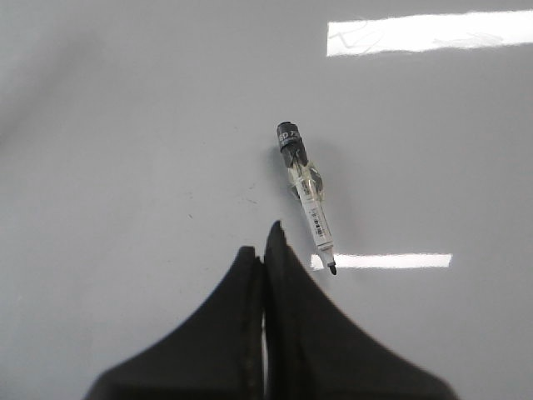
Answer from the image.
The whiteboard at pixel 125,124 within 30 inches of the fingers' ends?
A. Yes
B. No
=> A
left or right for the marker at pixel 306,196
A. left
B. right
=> B
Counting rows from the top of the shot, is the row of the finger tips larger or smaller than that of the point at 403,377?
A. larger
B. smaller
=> B
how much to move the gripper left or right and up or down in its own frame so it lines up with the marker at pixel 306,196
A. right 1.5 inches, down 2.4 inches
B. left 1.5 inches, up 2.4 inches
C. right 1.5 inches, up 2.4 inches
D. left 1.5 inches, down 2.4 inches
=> A
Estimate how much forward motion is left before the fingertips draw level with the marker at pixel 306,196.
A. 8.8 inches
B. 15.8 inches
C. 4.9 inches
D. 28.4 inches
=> A
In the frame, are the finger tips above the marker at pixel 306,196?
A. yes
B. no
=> B
